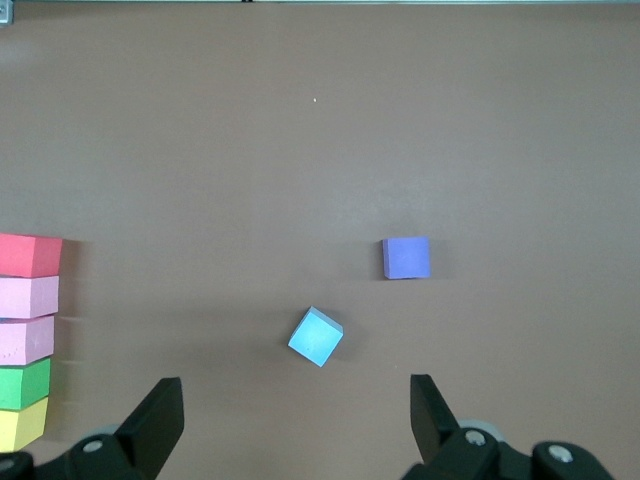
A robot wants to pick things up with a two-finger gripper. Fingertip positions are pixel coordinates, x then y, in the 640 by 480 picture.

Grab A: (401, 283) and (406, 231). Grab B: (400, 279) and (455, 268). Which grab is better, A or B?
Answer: A

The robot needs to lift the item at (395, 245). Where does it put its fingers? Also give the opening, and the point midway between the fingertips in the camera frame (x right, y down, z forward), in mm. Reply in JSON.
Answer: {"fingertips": [[378, 258], [431, 256]], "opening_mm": 80, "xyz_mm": [127, 24, 595]}

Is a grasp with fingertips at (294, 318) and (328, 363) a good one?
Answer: Yes

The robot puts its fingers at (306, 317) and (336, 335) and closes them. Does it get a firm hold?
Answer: No

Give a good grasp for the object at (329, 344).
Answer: [[294, 319], [338, 349]]

